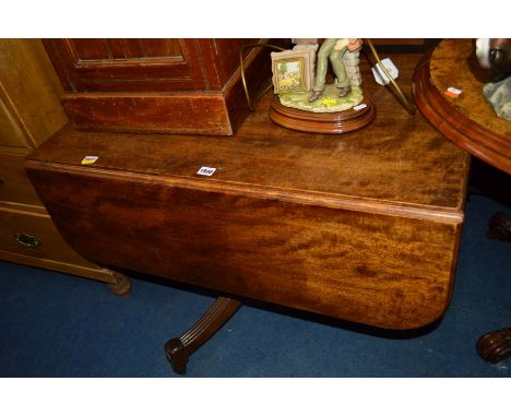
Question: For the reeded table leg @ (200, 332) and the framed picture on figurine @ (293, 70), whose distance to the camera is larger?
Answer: The reeded table leg.

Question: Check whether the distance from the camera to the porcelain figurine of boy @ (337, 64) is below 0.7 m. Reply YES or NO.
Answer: NO.

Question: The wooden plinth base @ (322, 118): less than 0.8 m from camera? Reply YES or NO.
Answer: NO.

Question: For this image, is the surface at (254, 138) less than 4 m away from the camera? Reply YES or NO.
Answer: YES.

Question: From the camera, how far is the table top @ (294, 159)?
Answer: 1.47 m.

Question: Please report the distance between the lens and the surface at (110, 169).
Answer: 1.57 m.

